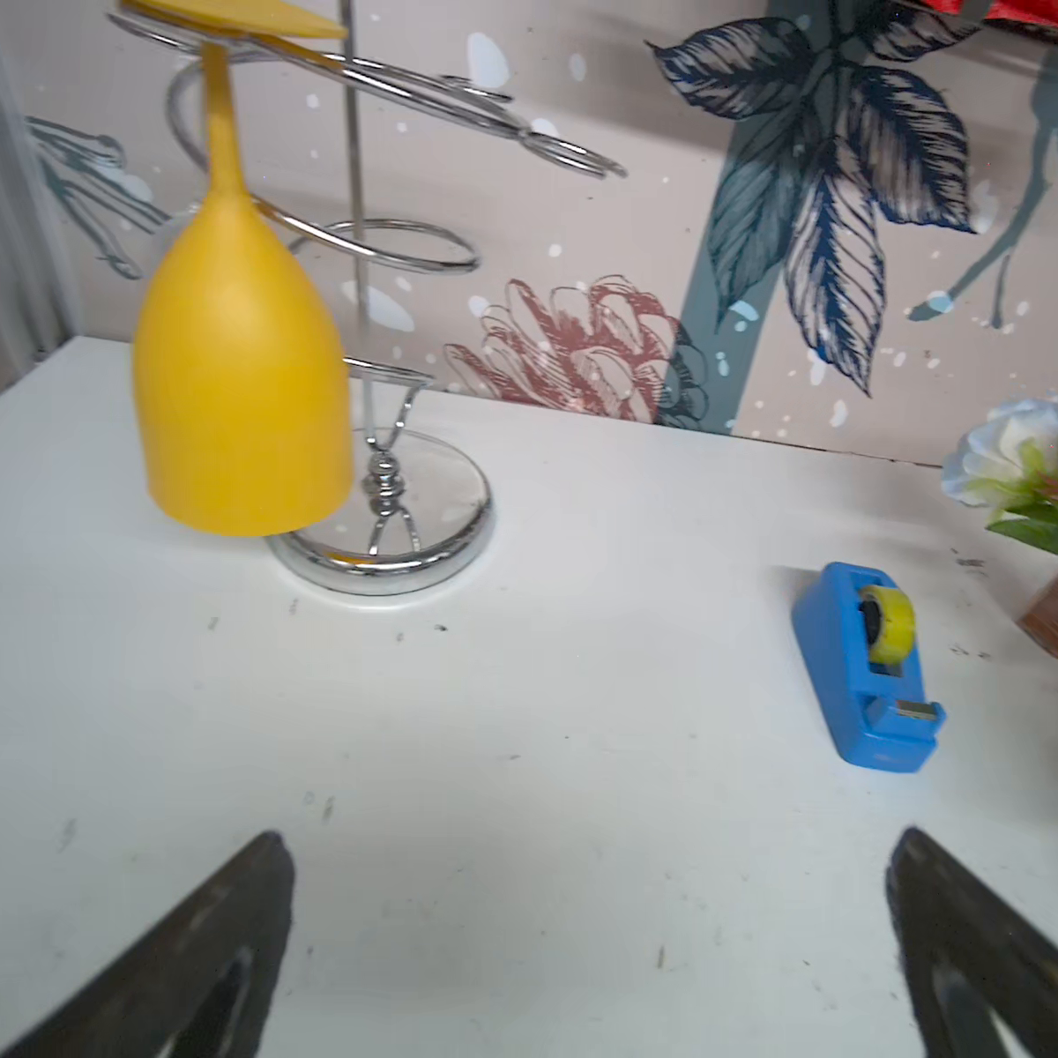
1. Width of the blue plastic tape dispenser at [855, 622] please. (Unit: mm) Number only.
65
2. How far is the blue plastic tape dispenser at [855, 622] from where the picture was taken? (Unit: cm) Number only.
37.1
